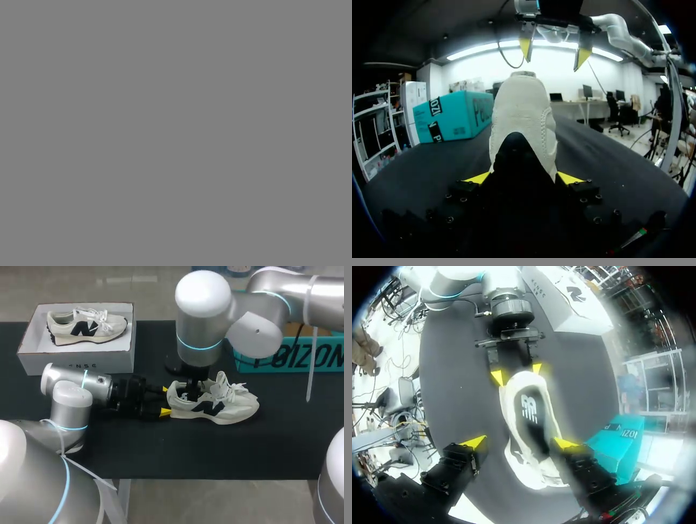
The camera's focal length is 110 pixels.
Guess how far the dark insole seen at (529, 410) is from the lens. [inches] Format: JSON
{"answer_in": 8.6}
Could you estimate how far the spot at (563, 354) is from the camera? [inches] Format: JSON
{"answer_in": 12.0}
The spot at (506, 309) vs the spot at (585, 330): is the first one farther from the camera? Format: JSON
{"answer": false}
what is distance of the spot at (595, 406) to the camera
[inches] Format: JSON
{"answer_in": 13.2}
What's the as-the-crow-flies distance from the dark insole seen at (529, 410) to the spot at (548, 415)? [inches] Format: JSON
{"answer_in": 1.6}
what is distance between the spot at (448, 390) and the spot at (547, 346)
[inches] Format: JSON
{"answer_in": 11.0}
For this image, is the camera closer to the spot at (448, 390) or not, when compared with the spot at (547, 346)? Format: JSON
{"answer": true}
